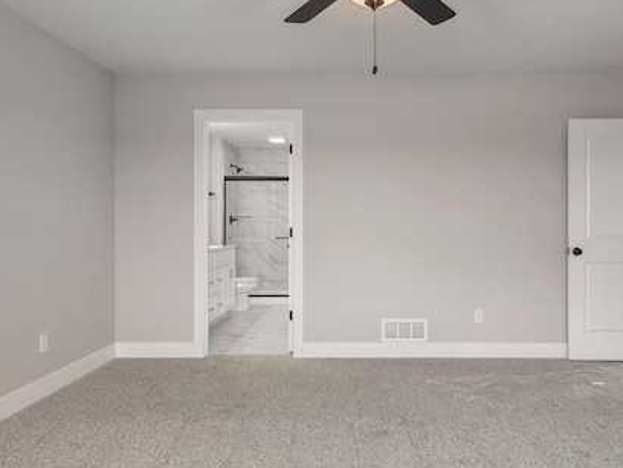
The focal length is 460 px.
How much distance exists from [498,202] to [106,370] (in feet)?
11.3

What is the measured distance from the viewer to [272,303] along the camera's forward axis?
6.97 meters

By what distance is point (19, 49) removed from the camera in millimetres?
3034

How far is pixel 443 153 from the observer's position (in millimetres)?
3829

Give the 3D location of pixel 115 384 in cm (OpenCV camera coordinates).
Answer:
(-135, 106, 339)

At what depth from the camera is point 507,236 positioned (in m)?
3.77

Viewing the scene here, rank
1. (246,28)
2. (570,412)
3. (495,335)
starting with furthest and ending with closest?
(495,335) → (246,28) → (570,412)

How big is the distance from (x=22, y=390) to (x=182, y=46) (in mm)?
2485

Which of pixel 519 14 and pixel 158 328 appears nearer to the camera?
pixel 519 14

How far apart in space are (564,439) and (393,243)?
2.02 m

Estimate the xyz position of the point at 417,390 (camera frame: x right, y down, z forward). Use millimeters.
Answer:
(729, 1061, 3023)

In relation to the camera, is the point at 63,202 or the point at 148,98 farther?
the point at 148,98

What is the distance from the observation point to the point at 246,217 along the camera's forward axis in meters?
8.00

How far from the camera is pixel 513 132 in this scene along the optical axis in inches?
148

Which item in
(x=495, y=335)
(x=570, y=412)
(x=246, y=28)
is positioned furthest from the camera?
(x=495, y=335)

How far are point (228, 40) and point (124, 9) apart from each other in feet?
2.17

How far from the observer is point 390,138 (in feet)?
12.7

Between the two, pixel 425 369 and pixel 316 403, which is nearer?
pixel 316 403

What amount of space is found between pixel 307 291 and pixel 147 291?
1.38 metres

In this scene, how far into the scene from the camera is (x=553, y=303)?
12.2ft

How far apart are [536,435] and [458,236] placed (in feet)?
6.08

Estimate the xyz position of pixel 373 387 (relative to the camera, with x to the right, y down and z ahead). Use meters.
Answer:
(0.44, 1.06, 3.12)

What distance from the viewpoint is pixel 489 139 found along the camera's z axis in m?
3.78
